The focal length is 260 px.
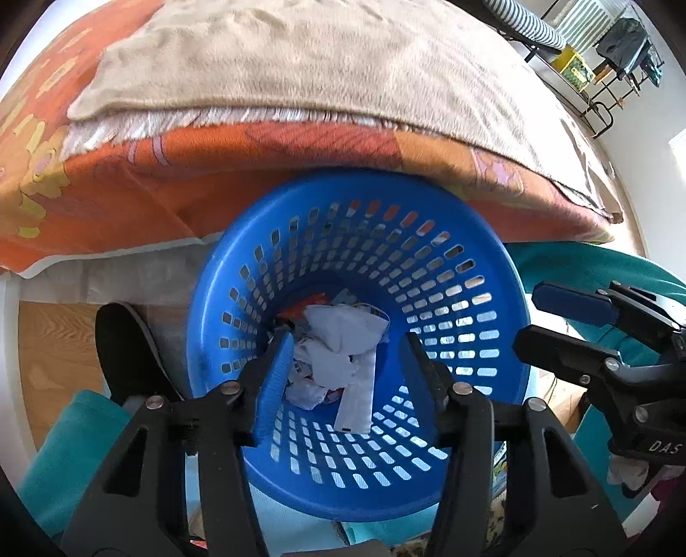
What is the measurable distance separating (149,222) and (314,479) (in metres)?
0.232

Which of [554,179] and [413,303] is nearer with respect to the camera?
[554,179]

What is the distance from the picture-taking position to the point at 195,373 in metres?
0.116

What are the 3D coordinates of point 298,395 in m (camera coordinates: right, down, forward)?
(-0.061, 0.166, 0.320)

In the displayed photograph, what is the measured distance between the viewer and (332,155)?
118 mm

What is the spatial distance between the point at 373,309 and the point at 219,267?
29.1cm

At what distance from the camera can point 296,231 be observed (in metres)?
0.212

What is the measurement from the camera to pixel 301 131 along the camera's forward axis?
0.111 metres

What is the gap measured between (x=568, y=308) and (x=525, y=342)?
5.1 cm

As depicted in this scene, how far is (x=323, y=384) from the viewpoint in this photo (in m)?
0.323

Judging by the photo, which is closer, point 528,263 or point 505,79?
point 505,79

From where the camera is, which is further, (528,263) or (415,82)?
(528,263)

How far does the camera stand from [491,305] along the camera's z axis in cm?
21.4

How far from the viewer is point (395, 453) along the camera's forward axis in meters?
0.196

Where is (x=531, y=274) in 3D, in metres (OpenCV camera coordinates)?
(0.300, 0.006, 0.349)

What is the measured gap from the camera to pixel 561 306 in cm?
11.3

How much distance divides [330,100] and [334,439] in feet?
0.972
